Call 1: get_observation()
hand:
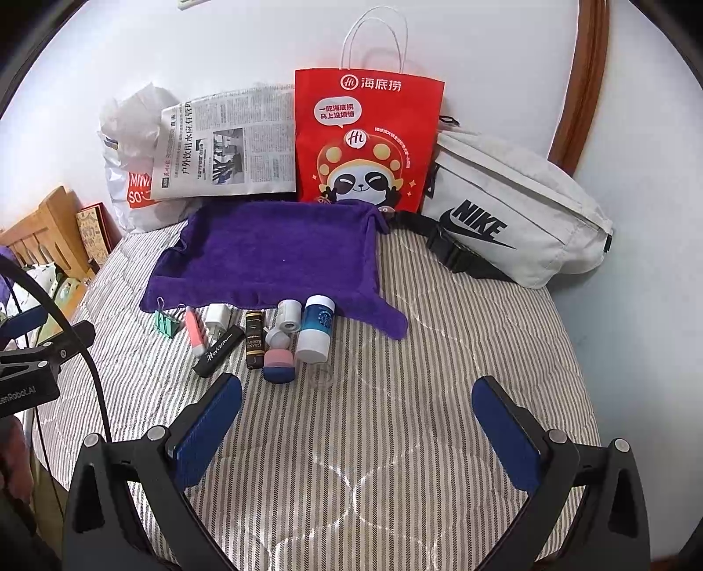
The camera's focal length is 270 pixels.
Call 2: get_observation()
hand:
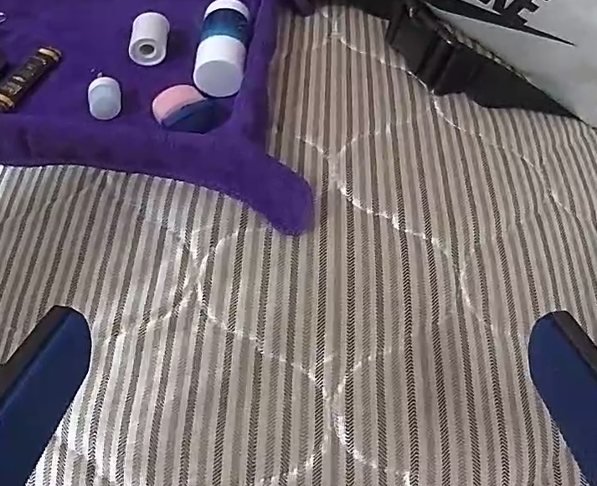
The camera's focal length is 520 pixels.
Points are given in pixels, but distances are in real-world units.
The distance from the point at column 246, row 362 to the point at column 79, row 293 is 10 cm.
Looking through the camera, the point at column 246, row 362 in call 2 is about 27 cm away.
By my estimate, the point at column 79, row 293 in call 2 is 28 cm from the camera.
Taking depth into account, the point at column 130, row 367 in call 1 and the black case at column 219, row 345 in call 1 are 15 cm apart.
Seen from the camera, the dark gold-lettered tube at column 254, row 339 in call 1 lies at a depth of 31 cm.
